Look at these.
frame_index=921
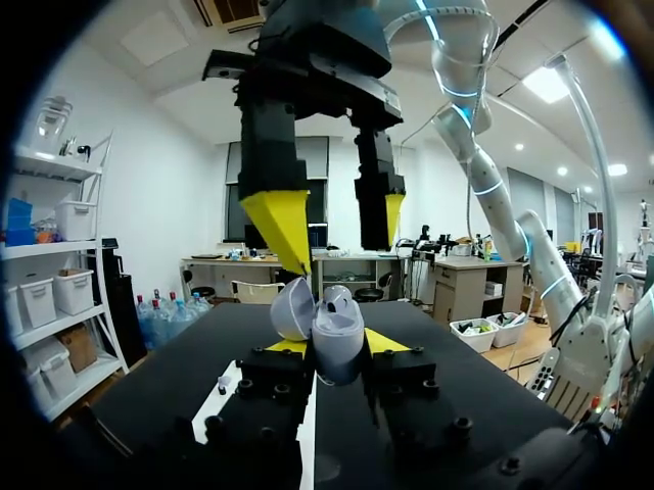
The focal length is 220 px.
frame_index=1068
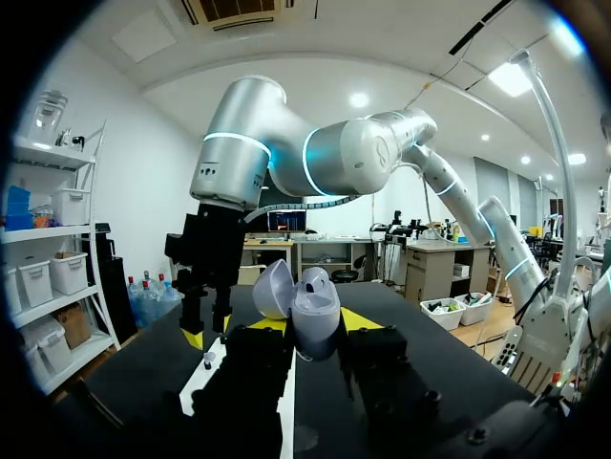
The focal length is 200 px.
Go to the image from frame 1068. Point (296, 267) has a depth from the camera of 2.7 metres.
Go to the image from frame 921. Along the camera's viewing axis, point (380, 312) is 0.6 metres out.
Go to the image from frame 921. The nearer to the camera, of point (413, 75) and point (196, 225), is point (413, 75).
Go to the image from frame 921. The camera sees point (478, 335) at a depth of 1.3 metres.
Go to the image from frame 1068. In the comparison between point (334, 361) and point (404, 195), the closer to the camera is point (334, 361).
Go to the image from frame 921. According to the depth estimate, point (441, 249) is 2.0 metres from the camera.
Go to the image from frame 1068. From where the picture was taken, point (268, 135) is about 0.2 metres away.
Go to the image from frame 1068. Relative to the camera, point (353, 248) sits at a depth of 2.8 metres.
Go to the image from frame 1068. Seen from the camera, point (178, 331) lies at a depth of 0.3 metres.
